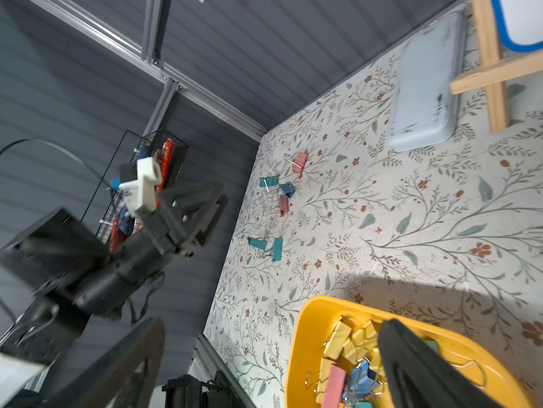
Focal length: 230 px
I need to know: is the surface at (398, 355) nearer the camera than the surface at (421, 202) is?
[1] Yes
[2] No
[1] Yes

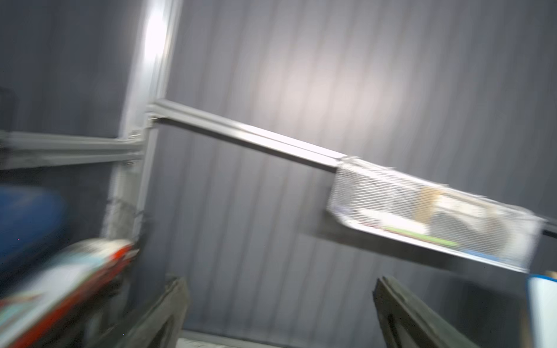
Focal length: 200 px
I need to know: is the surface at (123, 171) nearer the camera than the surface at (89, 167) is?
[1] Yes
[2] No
[2] No

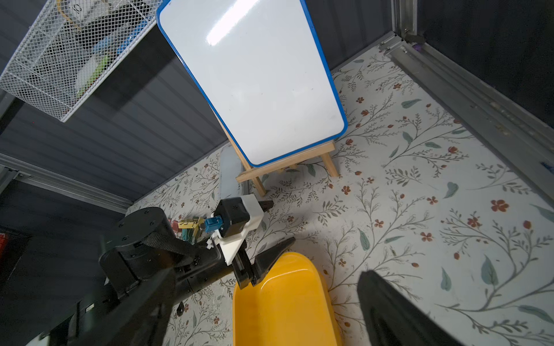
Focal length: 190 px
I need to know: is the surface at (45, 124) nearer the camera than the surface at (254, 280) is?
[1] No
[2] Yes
[1] No

